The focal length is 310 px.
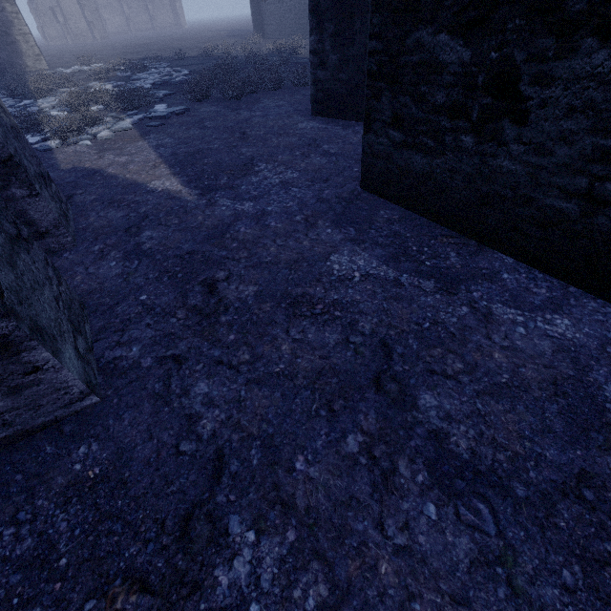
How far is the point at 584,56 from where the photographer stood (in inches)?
71.1

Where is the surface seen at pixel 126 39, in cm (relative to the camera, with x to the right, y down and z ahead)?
(-2481, -3685, 4234)

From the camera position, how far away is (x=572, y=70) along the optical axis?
6.14ft

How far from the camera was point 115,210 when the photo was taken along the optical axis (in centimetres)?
397

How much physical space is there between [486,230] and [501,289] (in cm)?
67

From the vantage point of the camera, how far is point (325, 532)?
4.61 ft

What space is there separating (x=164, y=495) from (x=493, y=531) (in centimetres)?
157

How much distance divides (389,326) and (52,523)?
2.22 metres

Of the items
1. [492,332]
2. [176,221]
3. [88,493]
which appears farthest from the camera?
[176,221]

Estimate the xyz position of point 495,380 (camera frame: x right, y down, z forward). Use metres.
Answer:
(1.18, 0.46, 1.89)

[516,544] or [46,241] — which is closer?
[516,544]

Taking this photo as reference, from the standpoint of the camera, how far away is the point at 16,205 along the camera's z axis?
9.56 feet

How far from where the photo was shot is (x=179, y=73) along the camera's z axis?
12.5 metres

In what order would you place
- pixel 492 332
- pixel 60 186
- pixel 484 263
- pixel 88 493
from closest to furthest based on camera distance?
pixel 88 493 < pixel 492 332 < pixel 484 263 < pixel 60 186

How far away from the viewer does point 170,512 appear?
1504 mm

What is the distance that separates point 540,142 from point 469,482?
2301mm

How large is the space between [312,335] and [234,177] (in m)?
3.28

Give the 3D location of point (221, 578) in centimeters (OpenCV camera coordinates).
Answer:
(-36, 117, 132)

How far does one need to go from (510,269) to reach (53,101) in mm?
13501

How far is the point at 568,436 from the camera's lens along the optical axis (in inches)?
64.1

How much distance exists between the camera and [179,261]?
304 centimetres

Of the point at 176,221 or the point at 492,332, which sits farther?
the point at 176,221
